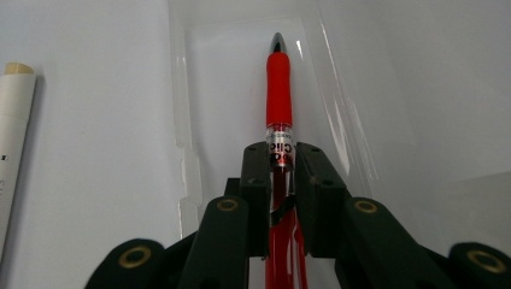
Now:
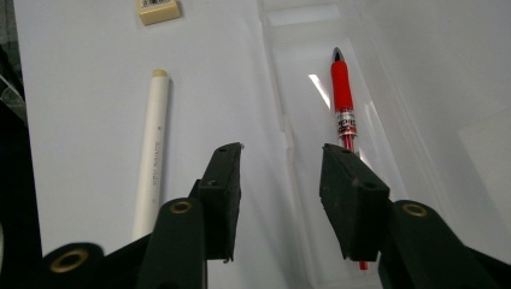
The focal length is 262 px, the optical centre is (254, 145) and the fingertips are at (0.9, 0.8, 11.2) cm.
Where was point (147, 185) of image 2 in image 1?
out of view
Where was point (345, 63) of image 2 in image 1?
[287, 55]
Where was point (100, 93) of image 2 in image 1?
out of view
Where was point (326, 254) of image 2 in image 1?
out of view
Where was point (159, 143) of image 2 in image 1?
[6, 182]
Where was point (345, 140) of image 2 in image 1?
[274, 174]
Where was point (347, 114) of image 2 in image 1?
[281, 136]
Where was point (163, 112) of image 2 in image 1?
[18, 132]
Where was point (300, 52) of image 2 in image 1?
[230, 35]
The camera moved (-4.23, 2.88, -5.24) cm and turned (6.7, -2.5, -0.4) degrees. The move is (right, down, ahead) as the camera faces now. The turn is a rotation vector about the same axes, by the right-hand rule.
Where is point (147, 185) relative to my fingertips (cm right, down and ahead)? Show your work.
In image 1: out of view, so can't triangulate
Depth by eye ≈ 15.5 cm
Right of the camera = (x - centre x) * depth / focal length = (147 - 254) * 15.5 / 262 = -6.3 cm
Down from the camera = (y - centre y) * depth / focal length = (185 - 145) * 15.5 / 262 = 2.4 cm
Offset = (right, down, depth) - fingertips = (-6.3, 2.4, 15.5) - (0.9, 0.8, 11.2) = (-7.2, 1.6, 4.3) cm
Between the fingers? no
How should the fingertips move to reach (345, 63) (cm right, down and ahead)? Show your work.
In image 1: (287, 55)
Lens distortion: small
With the camera's turn undone = (287, 55) rotated by (-6.7, 2.5, 0.4) degrees = (298, 88)
Parallax in x = 298 - 345 = -47 px
Pixels from centre = 298 - 254 = 44 px
Depth = (focal length * move right - pixels from centre * move ahead) / parallax = (262 * (-4.23) - 44 * (-5.24)) / (-47) = (-1108.26 - (-230.56)) / (-47) = -877.7 / (-47) = 18.7 cm
Right of the camera = (x - centre x) * depth / focal length = (345 - 254) * 18.7 / 262 = 6.5 cm
Down from the camera = (y - centre y) * depth / focal length = (63 - 145) * 18.7 / 262 = -5.9 cm
Offset = (right, down, depth) - fingertips = (6.5, -5.9, 18.7) - (0.9, 0.8, 11.2) = (5.6, -6.7, 7.5) cm
Between the fingers? no
